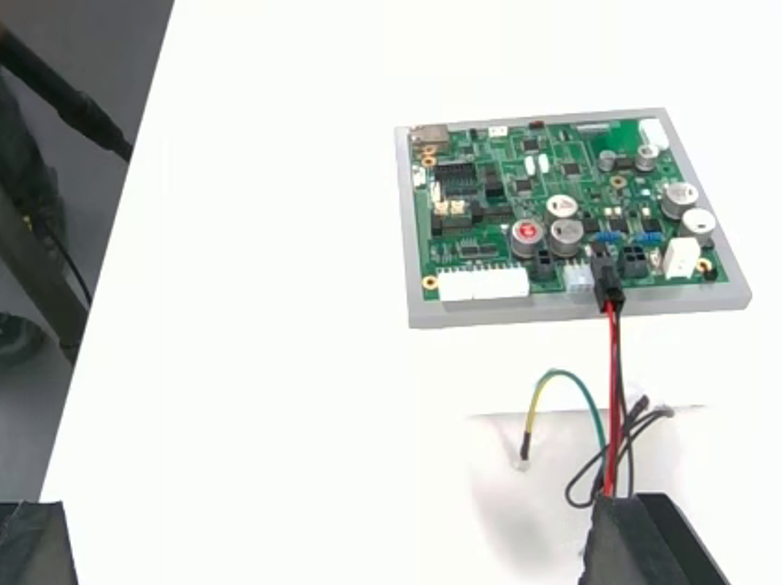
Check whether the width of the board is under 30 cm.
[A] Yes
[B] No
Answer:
A
